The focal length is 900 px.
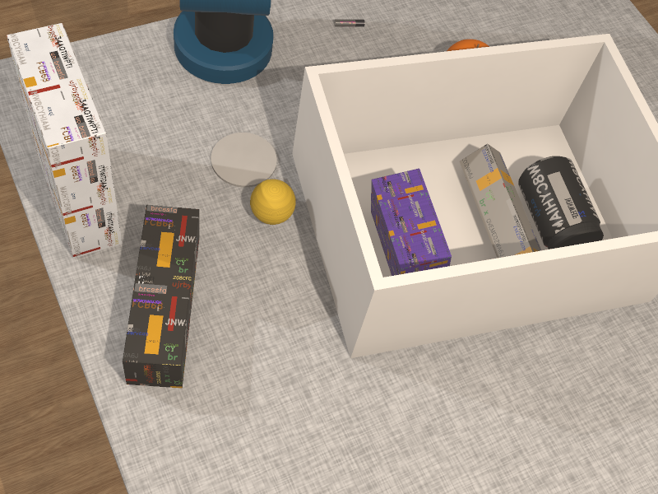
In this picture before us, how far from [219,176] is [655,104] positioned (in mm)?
656

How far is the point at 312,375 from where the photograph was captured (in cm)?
103.4

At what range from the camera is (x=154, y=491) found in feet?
3.099

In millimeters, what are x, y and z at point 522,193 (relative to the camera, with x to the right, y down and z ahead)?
(253, -69, 1171)

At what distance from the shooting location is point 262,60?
48.62 inches

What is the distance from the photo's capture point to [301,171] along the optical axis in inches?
45.41

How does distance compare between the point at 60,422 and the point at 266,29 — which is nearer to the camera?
the point at 266,29

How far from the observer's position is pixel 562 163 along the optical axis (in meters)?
1.141

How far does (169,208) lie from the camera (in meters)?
1.048

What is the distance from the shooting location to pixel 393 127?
1.175 metres

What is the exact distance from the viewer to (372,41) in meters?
1.315

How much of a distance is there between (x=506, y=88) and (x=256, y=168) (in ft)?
1.119

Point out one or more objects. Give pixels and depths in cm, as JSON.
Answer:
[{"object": "box", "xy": [67, 137], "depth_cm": 89.6}]

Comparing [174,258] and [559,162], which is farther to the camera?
[559,162]

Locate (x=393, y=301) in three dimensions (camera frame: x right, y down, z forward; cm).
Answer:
(6.8, 5.7, 94.2)

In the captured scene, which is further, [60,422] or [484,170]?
[60,422]

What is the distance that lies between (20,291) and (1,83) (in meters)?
0.960

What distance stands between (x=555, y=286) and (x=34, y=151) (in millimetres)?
668
